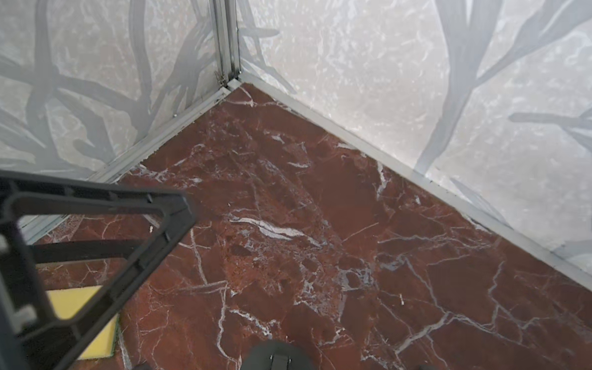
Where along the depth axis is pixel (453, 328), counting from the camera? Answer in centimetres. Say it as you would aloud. Thirty-nine centimetres
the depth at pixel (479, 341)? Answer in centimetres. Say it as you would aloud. Thirty-eight centimetres
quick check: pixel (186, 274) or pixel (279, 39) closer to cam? Pixel (186, 274)
